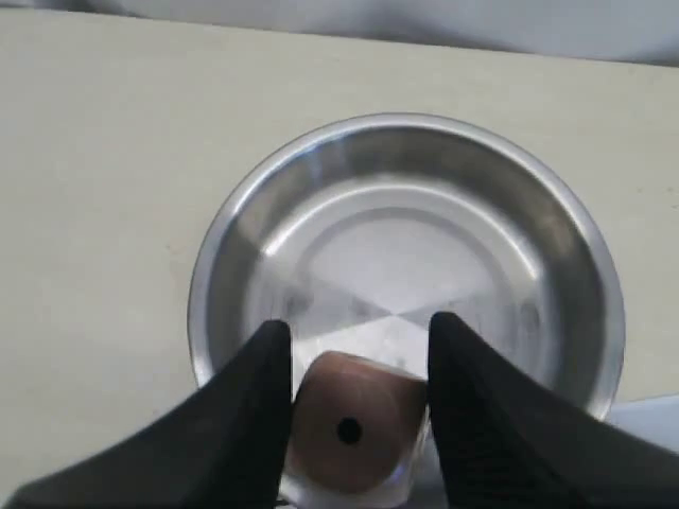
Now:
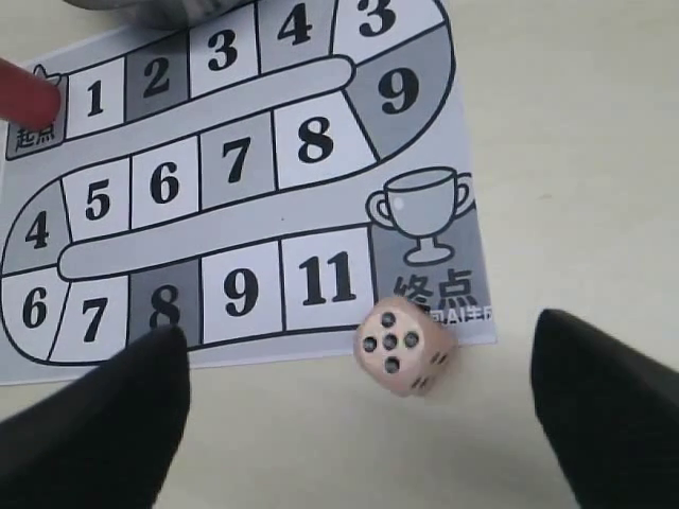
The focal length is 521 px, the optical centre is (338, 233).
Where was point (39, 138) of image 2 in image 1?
out of view
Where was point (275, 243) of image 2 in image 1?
out of view
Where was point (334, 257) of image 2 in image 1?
out of view
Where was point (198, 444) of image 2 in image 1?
out of view
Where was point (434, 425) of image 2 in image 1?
out of view
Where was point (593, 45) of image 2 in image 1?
out of view
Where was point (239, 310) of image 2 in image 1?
out of view
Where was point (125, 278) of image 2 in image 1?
out of view
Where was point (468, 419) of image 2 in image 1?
out of view
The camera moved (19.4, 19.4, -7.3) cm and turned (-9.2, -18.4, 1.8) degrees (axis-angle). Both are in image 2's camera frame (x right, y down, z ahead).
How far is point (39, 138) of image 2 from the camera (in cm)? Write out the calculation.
Same point in image 1: out of view, so can't triangulate
Depth by eye ≈ 33.6 cm
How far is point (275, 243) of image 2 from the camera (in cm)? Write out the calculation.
Same point in image 1: out of view, so can't triangulate
Depth by eye ≈ 25.5 cm
